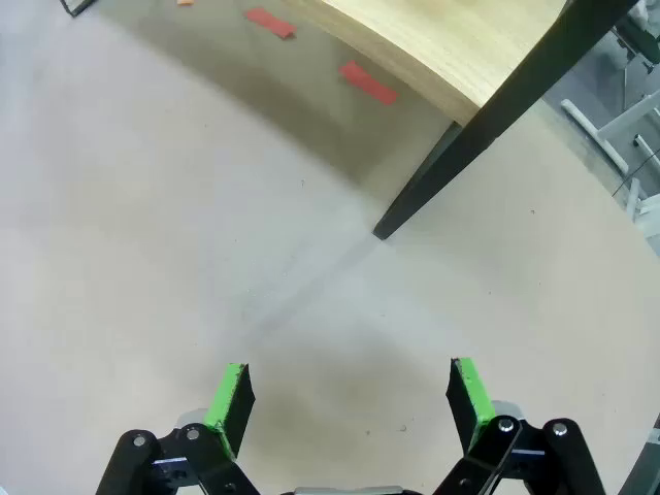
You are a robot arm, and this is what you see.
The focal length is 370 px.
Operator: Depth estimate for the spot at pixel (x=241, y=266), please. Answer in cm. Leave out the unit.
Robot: 25.6
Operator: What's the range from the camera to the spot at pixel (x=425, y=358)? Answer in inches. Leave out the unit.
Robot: 10.2
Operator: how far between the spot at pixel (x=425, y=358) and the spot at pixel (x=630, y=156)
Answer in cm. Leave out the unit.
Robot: 206.3
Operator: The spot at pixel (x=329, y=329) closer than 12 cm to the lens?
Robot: no
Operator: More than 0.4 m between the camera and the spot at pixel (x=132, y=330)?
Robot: no
